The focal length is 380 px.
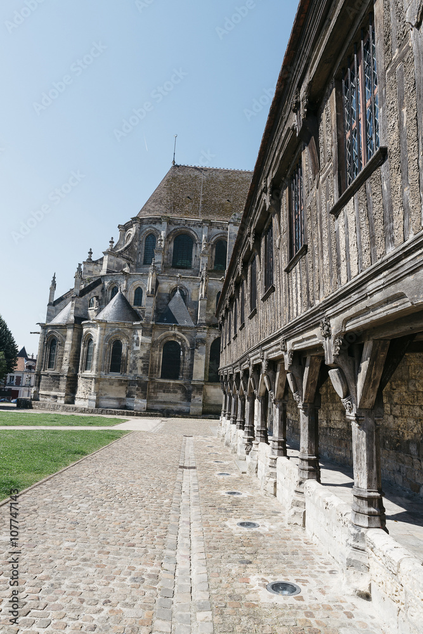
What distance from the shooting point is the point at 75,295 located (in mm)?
32344

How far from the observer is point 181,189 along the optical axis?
39.1 m

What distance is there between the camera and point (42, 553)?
4.32 metres

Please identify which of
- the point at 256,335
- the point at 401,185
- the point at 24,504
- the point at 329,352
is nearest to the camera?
the point at 401,185

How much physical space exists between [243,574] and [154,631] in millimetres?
1301

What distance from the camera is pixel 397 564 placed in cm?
289

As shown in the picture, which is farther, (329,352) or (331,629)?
(329,352)

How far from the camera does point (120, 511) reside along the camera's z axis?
19.8ft

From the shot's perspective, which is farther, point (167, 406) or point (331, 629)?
point (167, 406)

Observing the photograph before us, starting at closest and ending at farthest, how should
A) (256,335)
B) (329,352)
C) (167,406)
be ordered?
(329,352)
(256,335)
(167,406)

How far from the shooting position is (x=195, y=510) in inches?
247

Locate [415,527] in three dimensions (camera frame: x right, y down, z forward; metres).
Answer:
(2.20, 2.27, 4.11)

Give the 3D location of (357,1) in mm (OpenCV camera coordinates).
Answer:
(1392, -2997, 3623)

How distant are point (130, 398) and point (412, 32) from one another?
27.9m

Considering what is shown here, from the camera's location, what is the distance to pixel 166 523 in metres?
5.62

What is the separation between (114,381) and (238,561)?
25473 mm

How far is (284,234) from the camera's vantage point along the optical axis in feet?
21.5

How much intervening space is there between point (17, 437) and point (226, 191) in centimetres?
3226

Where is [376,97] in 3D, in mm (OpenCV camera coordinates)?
(1485, -1978, 3434)

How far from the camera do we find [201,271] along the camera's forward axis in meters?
31.8

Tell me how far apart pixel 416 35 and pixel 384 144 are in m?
0.68

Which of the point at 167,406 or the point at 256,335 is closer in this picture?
the point at 256,335

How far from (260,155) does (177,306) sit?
23.9 metres
